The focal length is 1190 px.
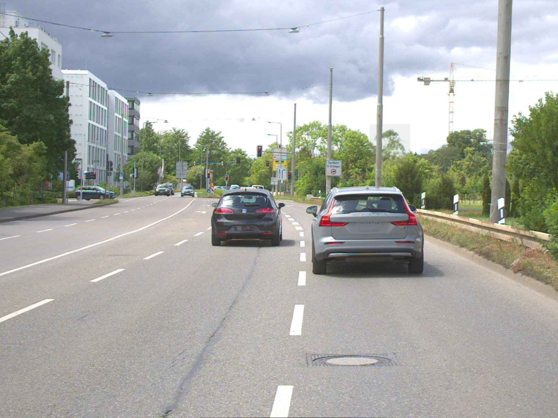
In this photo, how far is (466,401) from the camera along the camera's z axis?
8402 mm

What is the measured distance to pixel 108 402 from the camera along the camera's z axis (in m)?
8.33

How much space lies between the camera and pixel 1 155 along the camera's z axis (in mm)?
65128

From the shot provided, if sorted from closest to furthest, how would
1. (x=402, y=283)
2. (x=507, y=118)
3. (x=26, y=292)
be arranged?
(x=26, y=292), (x=402, y=283), (x=507, y=118)

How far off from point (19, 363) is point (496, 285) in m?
9.59

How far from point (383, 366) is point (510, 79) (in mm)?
16503

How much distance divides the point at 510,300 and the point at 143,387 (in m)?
7.65

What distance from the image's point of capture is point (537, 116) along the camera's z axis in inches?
816

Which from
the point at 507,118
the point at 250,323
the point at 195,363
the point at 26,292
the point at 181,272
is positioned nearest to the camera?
the point at 195,363

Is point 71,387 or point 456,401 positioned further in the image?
point 71,387

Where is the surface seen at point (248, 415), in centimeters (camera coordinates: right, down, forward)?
(-20, 135, 789)

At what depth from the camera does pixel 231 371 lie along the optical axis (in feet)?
32.1

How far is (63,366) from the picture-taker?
9.95 metres

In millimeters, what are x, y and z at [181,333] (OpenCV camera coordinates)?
(-992, 1262, 12178)

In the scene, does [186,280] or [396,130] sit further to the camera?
[396,130]

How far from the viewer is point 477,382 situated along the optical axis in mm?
9164

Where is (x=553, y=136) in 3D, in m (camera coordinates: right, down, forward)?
(4.61, -1.22, 19.99)

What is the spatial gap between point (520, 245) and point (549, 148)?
2198 mm

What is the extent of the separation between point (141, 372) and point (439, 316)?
4909mm

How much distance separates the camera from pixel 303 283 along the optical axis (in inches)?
719

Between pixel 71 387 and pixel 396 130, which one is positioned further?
pixel 396 130

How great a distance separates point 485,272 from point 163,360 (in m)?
10.9

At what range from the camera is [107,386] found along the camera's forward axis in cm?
899
